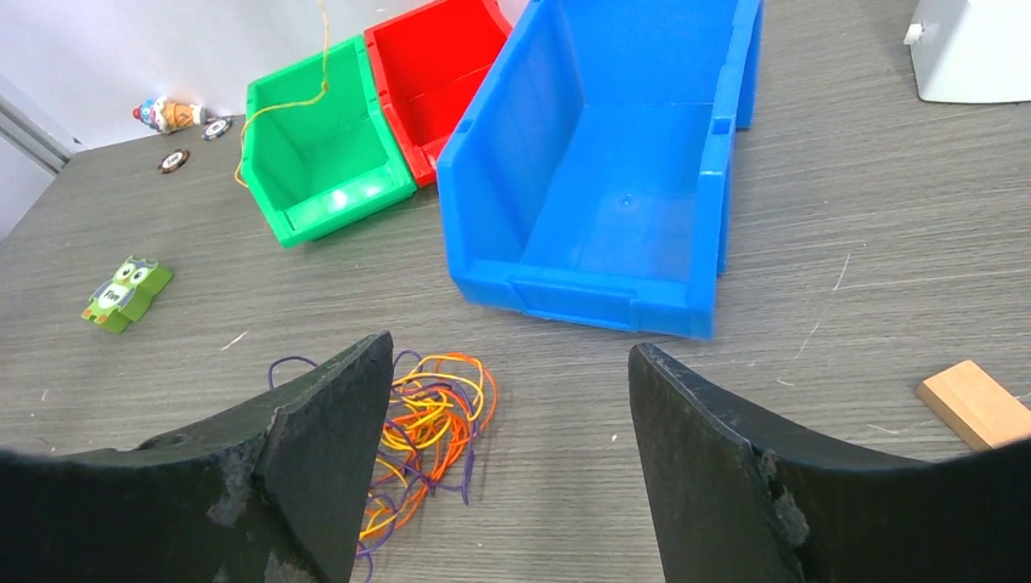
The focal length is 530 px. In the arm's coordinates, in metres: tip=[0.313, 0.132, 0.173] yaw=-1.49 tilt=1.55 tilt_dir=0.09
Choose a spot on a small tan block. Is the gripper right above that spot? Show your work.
Small tan block: at (975, 406)
Going straight down, the gripper lands at: (606, 508)
Offset right in the picture ≈ 0.175 m
Offset up in the picture ≈ 0.027 m
Picture right, in the arm's axes = (cos(yaw), sin(yaw)) = (cos(-1.49), sin(-1.49)) = (0.081, -0.997)
Picture up, in the arm's axes = (-sin(yaw), cos(yaw)) = (0.997, 0.081)
Move = offset right × picture right + offset up × picture up = 0.175 × (0.081, -0.997) + 0.027 × (0.997, 0.081) = (0.041, -0.172) m
Target = tip + move = (0.313, 0.132) + (0.041, -0.172) = (0.354, -0.040) m
Distance to move = √(0.041² + (-0.172)²) = 0.177 m
Lined up (within 0.02 m)? 0.177 ≥ 0.02, so no
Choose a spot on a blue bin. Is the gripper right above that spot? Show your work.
Blue bin: at (585, 160)
Going straight down, the gripper lands at: (606, 508)
Offset right in the picture ≈ 0.012 m (measured parallel to the ground, though from here the point appears left of the landing spot)
Offset up in the picture ≈ 0.260 m
Picture right, in the arm's axes = (cos(yaw), sin(yaw)) = (cos(-1.49), sin(-1.49)) = (0.081, -0.997)
Picture up, in the arm's axes = (-sin(yaw), cos(yaw)) = (0.997, 0.081)
Move = offset right × picture right + offset up × picture up = 0.012 × (0.081, -0.997) + 0.260 × (0.997, 0.081) = (0.260, 0.009) m
Target = tip + move = (0.313, 0.132) + (0.260, 0.009) = (0.573, 0.141) m
Distance to move = √(0.260² + 0.009²) = 0.260 m
Lined up (within 0.02 m)? 0.260 ≥ 0.02, so no
